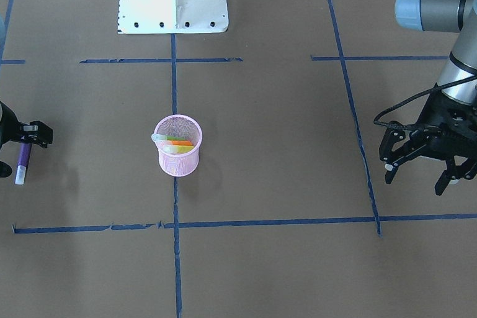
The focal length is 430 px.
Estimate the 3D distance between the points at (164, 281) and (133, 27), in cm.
60.0
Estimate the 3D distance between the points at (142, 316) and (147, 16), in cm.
68.2
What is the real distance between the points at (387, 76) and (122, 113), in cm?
62.1
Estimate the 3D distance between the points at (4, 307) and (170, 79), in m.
0.570
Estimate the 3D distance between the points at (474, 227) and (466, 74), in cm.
45.5
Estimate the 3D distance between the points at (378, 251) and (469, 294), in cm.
18.1
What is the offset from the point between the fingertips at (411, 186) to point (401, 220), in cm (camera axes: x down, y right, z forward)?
7.4, 5.9, 16.5
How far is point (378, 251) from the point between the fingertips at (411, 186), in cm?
19.3
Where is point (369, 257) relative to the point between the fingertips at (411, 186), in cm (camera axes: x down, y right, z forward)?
14.1, -1.7, 13.4
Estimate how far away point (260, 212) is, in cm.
85.0
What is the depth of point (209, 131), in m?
0.923
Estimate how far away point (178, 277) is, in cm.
79.2
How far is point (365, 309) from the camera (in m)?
0.783
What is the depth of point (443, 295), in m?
0.801
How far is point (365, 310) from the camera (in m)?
0.782
